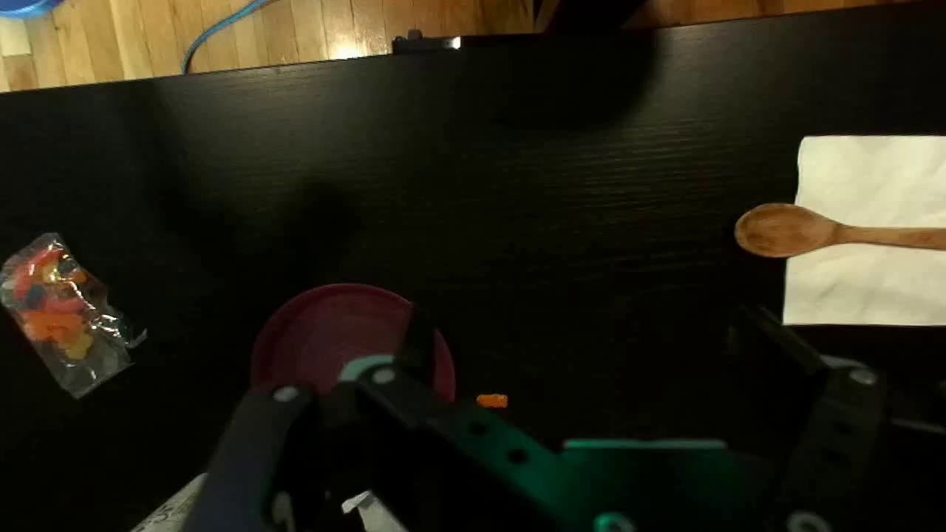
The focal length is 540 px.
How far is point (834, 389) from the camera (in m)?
0.112
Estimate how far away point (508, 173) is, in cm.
47.2
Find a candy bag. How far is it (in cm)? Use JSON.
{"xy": [63, 318], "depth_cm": 50.6}
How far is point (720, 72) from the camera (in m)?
0.450
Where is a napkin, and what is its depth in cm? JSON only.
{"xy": [865, 295], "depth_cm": 48.1}
